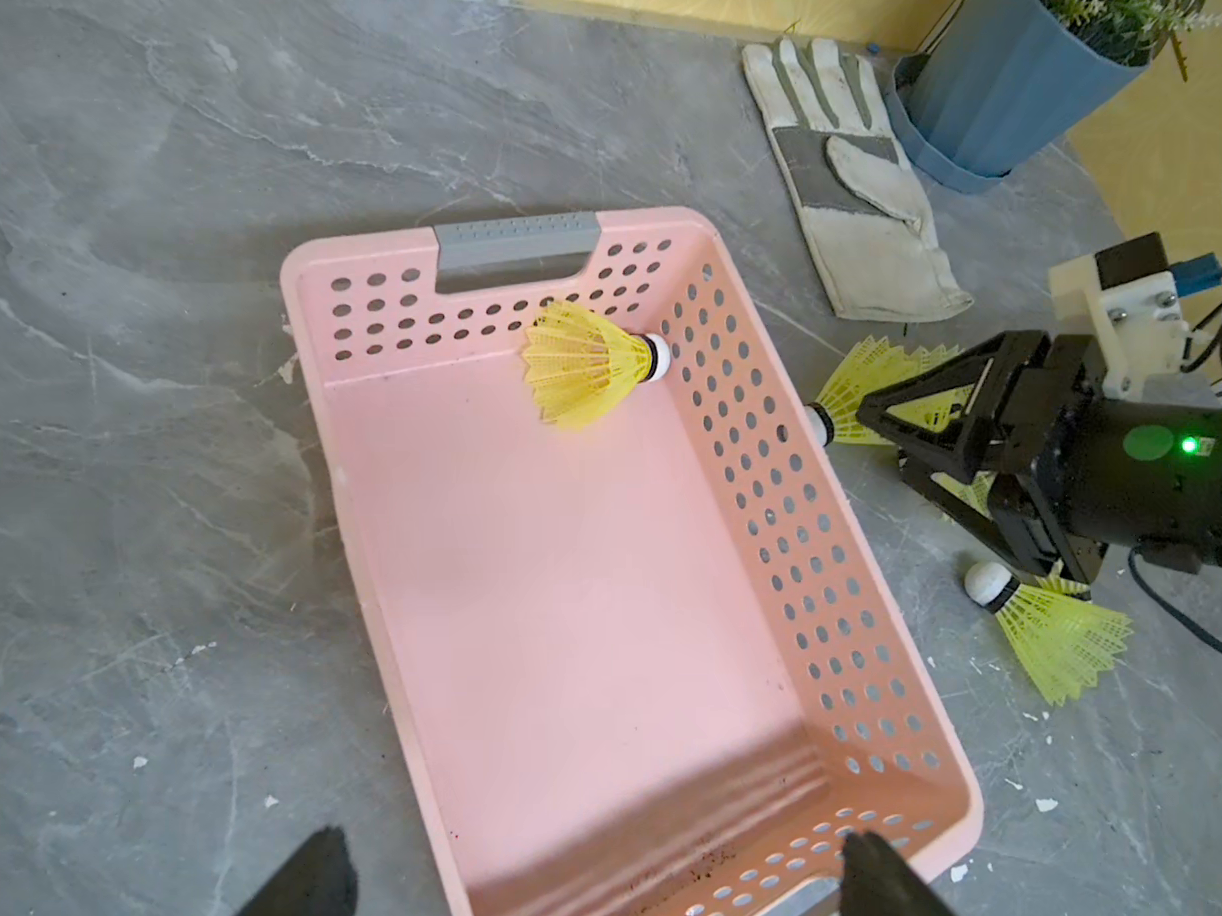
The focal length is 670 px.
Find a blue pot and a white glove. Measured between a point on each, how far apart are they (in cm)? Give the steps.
Blue pot: at (1009, 80), depth ≈ 49.8 cm
White glove: at (855, 189), depth ≈ 51.7 cm
Gap across the image ≈ 12.7 cm
Depth gap = 51.7 - 49.8 = 1.9 cm
Distance = √(gap across the image² + depth gap²) = √(12.7² + 1.9²) = 12.8 cm
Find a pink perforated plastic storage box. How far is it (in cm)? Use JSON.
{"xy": [662, 693], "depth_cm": 33.2}
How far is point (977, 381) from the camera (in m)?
0.335
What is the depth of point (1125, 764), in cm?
41.5
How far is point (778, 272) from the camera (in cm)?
46.9
